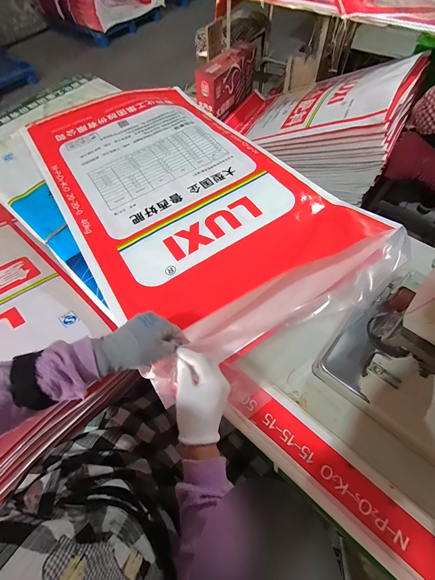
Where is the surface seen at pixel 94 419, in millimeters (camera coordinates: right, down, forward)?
(-249, 261, 506)

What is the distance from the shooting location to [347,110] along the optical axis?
0.954 meters

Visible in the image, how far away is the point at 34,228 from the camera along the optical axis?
23.36 inches

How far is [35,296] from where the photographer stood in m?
0.582

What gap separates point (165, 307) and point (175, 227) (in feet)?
0.643

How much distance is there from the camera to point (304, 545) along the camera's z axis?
679 millimetres

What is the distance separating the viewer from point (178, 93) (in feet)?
2.894

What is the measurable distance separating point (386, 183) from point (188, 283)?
3.538ft

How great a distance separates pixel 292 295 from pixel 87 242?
459mm

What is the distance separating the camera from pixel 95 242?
0.563 m

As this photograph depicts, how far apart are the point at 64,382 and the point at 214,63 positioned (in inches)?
61.42

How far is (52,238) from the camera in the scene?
22.97 inches

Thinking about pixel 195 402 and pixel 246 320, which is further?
pixel 246 320

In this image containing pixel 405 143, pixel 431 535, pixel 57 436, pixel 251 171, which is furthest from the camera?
pixel 405 143

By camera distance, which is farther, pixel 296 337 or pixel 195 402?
pixel 296 337

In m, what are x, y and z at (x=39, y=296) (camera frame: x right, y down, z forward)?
(-0.411, 0.016, 0.578)

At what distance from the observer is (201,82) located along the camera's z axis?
123.0 cm

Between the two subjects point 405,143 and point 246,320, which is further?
point 405,143

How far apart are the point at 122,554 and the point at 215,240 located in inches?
19.12

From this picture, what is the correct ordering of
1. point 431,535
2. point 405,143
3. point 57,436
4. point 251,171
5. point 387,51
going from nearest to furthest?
point 431,535
point 57,436
point 251,171
point 405,143
point 387,51

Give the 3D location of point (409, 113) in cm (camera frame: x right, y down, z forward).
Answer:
(77.7, -71.5, 101.2)

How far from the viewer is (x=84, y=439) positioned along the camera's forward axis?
442mm

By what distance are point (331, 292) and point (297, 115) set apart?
103.7cm
